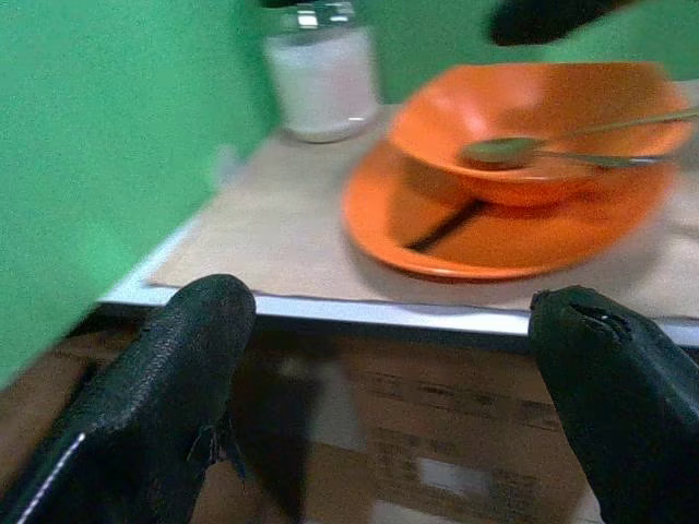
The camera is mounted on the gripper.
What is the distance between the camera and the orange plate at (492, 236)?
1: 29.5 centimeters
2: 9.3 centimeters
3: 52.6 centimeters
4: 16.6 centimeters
1

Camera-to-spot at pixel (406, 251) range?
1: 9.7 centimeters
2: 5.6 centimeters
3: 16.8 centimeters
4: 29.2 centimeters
4

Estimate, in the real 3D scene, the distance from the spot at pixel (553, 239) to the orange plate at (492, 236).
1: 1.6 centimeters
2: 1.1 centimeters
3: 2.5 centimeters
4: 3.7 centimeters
4

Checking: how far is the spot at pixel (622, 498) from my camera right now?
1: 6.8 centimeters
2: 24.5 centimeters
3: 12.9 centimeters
1

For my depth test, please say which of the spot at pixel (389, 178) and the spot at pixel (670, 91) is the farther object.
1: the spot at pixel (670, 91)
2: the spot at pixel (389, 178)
2

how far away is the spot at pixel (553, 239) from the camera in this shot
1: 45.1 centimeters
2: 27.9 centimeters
2

